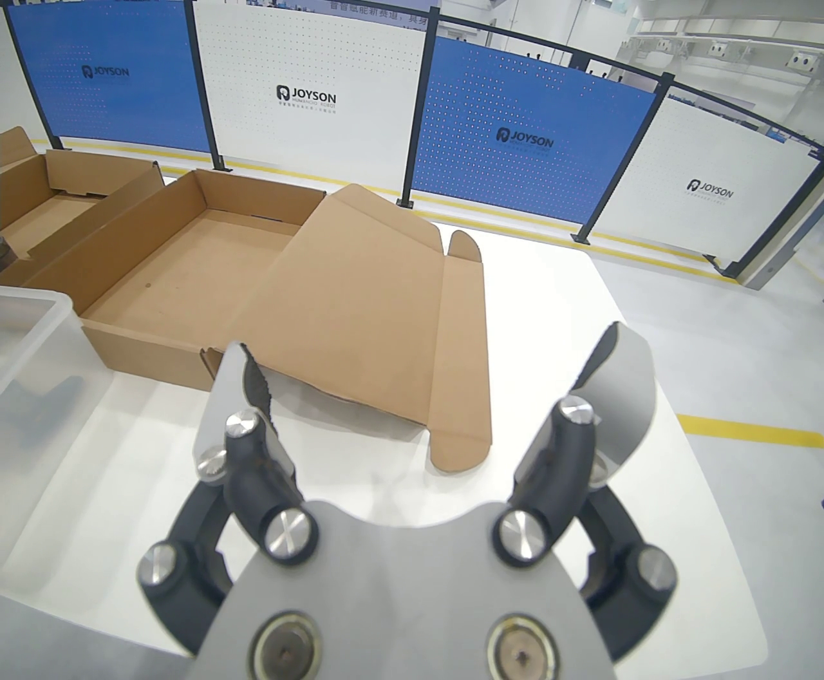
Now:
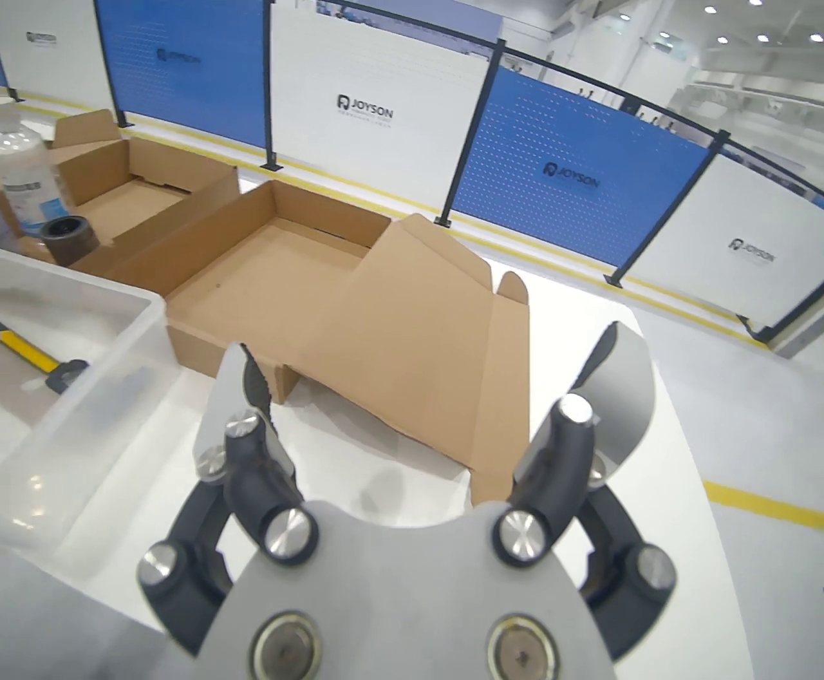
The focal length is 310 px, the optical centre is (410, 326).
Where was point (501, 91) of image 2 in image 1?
[447, 61]
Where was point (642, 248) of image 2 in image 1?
[603, 202]
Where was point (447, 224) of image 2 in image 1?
[409, 205]
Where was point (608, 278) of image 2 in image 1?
[574, 237]
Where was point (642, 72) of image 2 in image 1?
[585, 28]
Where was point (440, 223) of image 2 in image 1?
[401, 205]
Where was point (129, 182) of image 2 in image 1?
[51, 198]
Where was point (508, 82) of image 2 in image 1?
[454, 52]
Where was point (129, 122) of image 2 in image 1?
[65, 147]
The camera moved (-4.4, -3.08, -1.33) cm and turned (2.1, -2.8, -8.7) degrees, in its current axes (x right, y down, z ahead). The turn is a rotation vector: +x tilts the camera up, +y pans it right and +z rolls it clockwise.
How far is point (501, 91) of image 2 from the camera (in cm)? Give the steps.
In image 1: (447, 61)
Lens distortion: too large to triangulate
Estimated depth: about 186.9 cm
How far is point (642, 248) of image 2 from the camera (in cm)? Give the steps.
In image 1: (603, 202)
Lens distortion: small
Without the rotation = (603, 202) rotated by (-2.1, 2.8, 8.7) degrees = (638, 243)
Shift in y = 243 - 248 = -5 px, too small to triangulate
Estimated depth: about 228.7 cm
